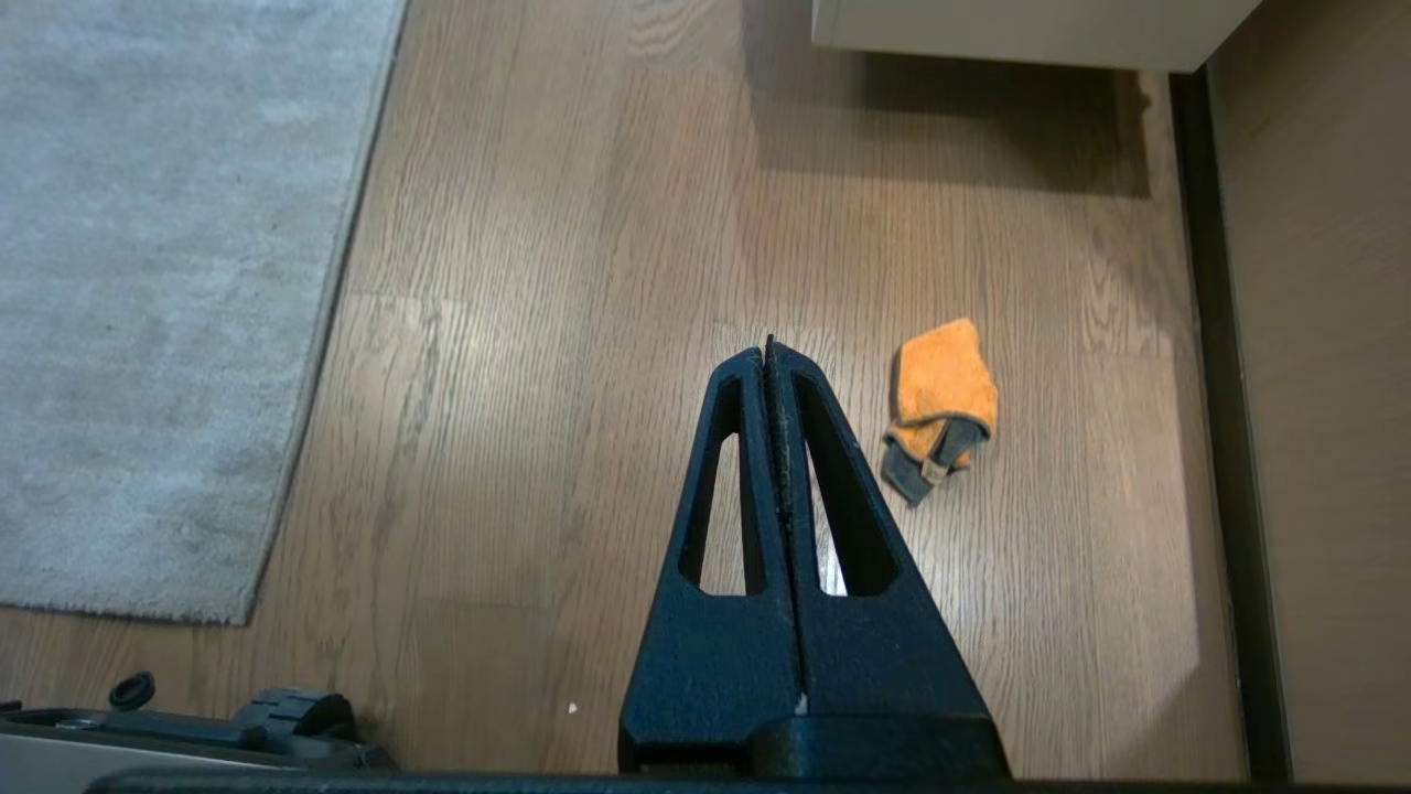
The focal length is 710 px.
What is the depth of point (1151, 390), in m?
0.709
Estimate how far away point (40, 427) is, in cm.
68.7
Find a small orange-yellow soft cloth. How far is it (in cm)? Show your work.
Position in the image: (940, 398)
Edges: (889, 406), (998, 418)
Size in the image = sqrt((998 - 889)^2 + (418 - 406)^2) = 110 px
Real size ≈ 10.1 cm
Distance from the camera = focal length * real size / size in the image = 710 * 10.1 / 110 = 65.2 cm
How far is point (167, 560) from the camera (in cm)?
64.7
